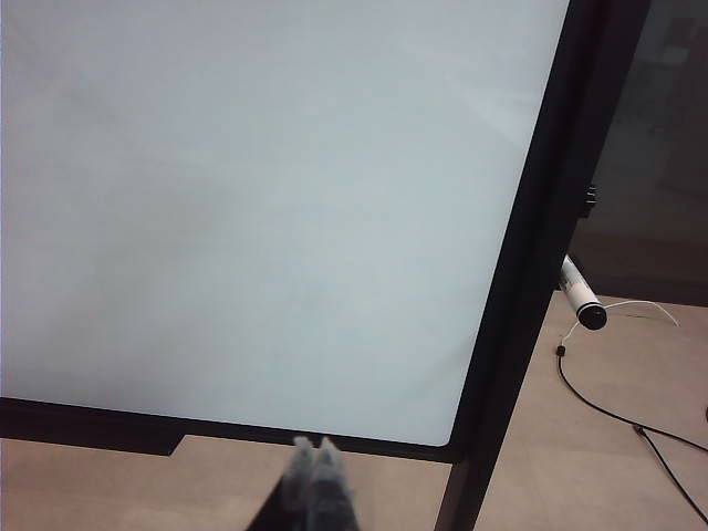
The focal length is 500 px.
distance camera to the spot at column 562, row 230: 312 mm
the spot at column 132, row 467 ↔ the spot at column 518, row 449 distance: 1006 mm
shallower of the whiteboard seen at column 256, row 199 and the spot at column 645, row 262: the whiteboard seen at column 256, row 199
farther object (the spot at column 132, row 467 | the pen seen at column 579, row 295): the spot at column 132, row 467
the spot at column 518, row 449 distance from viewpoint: 1403 mm
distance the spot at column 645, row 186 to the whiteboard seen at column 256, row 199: 2076 mm
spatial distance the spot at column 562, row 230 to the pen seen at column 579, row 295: 41 mm
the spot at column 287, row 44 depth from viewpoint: 286 mm
